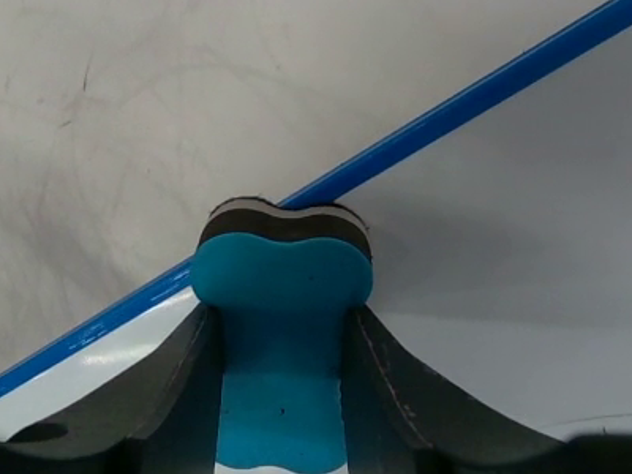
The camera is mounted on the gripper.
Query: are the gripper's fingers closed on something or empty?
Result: they're closed around an object, one finger on each side.
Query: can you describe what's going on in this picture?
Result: a dark two-fingered gripper is holding a teal-blue eraser with a dark and light layered edge. behind it, a bright blue strip runs diagonally across the view, with a scuffed off-white surface on one side and a smoother pale grey one on the other.
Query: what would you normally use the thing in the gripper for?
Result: it looks like a board eraser, so it's for wiping marks off a whiteboard.
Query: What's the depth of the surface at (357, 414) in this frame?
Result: 0.117 m
